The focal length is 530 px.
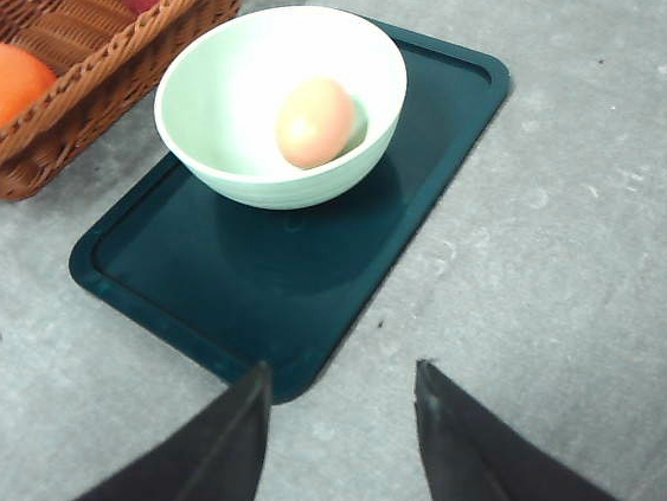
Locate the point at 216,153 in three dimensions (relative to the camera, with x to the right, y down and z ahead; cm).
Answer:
(-6.9, -5.7, 31.6)

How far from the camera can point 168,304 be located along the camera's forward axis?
0.950ft

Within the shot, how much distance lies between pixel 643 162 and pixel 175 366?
28.6cm

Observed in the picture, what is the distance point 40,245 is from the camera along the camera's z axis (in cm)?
32.5

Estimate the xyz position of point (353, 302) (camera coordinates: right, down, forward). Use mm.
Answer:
(10, 27, 275)

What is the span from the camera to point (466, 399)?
0.339ft

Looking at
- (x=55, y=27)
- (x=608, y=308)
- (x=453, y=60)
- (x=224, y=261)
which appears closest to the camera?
(x=608, y=308)

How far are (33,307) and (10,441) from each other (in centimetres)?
7.3

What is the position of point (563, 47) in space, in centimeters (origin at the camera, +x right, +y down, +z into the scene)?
(15.9, -14.0, 37.0)

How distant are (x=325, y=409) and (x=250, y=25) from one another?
0.224 metres

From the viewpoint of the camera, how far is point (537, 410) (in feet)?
0.804

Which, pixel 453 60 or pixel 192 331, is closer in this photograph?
pixel 192 331

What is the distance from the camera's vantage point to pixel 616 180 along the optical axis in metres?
0.307

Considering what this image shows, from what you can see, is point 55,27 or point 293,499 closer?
point 293,499

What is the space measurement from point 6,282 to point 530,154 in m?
0.317

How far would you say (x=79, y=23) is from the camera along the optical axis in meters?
0.432

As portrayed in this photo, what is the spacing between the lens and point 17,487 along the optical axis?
251 millimetres

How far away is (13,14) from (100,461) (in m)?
0.357

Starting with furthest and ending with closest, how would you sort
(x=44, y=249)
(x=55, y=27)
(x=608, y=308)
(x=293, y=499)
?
(x=55, y=27) > (x=44, y=249) > (x=608, y=308) > (x=293, y=499)

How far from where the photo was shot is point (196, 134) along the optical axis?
0.997 feet

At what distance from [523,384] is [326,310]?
10.1 centimetres

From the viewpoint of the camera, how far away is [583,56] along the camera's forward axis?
14.30 inches

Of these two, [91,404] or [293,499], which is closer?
[293,499]
